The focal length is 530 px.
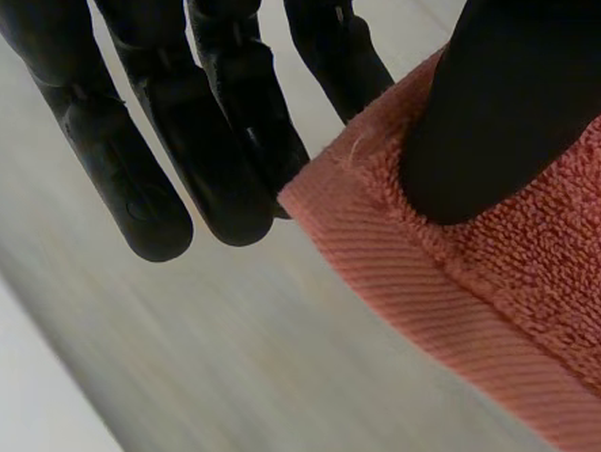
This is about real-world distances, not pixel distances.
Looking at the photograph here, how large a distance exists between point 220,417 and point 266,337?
0.094m

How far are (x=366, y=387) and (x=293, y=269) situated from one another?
14.0cm

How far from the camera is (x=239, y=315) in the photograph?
549 mm

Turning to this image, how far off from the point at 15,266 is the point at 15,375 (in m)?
0.142

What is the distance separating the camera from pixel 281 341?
54.1 cm

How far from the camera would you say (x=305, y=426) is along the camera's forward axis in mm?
525

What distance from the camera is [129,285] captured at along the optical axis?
56.4 centimetres

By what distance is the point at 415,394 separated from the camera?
519 mm

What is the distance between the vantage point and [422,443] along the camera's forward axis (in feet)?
1.679

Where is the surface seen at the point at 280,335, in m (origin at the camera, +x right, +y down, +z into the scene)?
(-0.021, 0.113, 0.542)

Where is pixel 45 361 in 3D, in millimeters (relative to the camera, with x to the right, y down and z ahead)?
(-258, 137, 529)

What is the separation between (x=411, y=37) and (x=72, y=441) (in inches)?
18.95

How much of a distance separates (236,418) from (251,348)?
0.073 meters

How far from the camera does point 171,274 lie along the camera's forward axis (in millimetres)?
562

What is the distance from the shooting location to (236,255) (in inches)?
21.97

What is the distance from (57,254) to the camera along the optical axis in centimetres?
57.6

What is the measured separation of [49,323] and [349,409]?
0.330 meters

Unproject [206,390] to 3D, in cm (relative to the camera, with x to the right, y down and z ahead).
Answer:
(-9.6, 16.9, 54.0)
